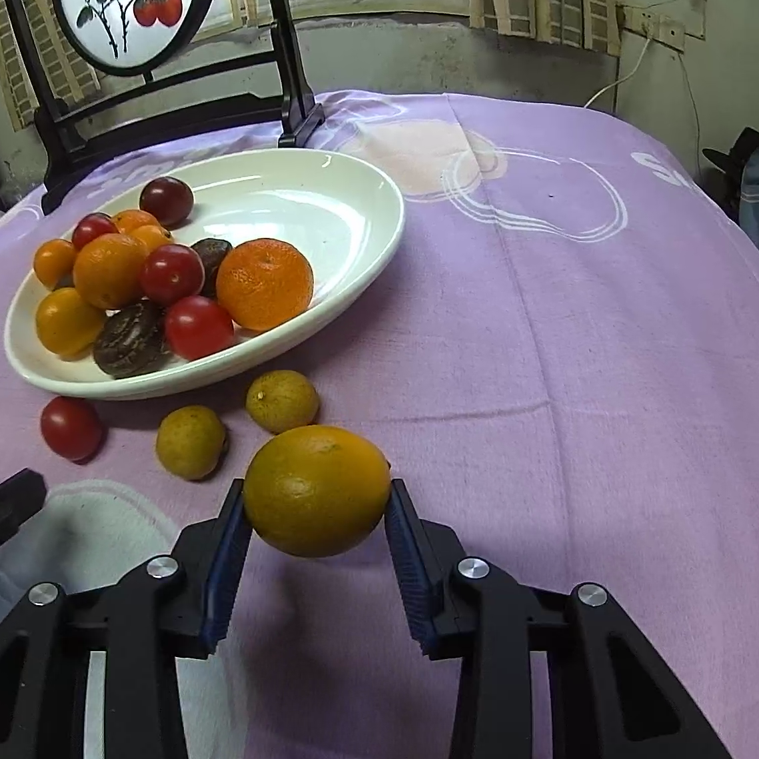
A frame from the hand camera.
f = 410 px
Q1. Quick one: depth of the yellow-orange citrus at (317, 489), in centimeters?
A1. About 9.9 cm.

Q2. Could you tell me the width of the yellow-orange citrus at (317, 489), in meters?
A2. About 0.038 m.

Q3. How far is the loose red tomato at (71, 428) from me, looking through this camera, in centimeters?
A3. About 15.5 cm.

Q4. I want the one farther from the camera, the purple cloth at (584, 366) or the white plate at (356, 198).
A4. The white plate.

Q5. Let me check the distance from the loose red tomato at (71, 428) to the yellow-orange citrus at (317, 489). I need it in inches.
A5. About 4.8 in.

